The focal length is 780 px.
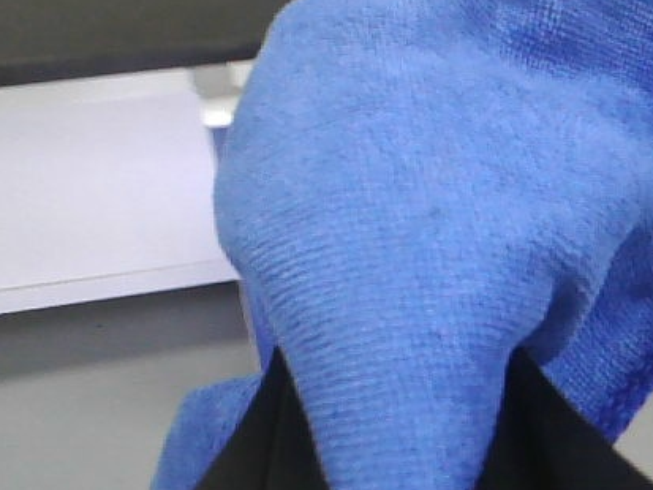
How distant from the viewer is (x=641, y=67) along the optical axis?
12.3cm

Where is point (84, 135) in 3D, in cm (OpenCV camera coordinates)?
(-36.2, -16.7, 121.1)

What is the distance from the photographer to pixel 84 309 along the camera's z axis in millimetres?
1524

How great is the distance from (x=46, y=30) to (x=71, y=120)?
1.539 ft

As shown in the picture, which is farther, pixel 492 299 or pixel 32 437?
pixel 32 437

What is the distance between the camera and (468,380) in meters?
0.094

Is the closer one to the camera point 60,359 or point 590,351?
point 590,351

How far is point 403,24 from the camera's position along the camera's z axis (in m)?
0.108

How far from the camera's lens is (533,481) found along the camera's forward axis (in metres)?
0.087

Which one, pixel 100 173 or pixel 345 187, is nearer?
pixel 345 187

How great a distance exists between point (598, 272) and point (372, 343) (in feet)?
0.128

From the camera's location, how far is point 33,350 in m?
1.463

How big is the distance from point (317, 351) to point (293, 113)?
0.037 meters

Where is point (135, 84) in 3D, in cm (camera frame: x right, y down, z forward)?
(-17.6, -14.9, 73.4)

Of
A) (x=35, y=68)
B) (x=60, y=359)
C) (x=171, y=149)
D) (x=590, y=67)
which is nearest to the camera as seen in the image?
(x=590, y=67)

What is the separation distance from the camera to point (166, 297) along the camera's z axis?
1.525 m

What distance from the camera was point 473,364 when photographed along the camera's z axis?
9.5 centimetres

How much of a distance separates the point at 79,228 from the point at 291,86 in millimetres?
1307

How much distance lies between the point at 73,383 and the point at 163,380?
15.3 centimetres

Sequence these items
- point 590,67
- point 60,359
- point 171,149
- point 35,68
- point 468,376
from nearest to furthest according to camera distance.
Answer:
1. point 468,376
2. point 590,67
3. point 35,68
4. point 171,149
5. point 60,359

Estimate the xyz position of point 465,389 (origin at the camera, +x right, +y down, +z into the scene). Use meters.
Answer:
(0.017, 0.017, 0.093)

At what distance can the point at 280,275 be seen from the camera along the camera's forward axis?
0.103m

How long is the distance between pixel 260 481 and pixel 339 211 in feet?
0.115
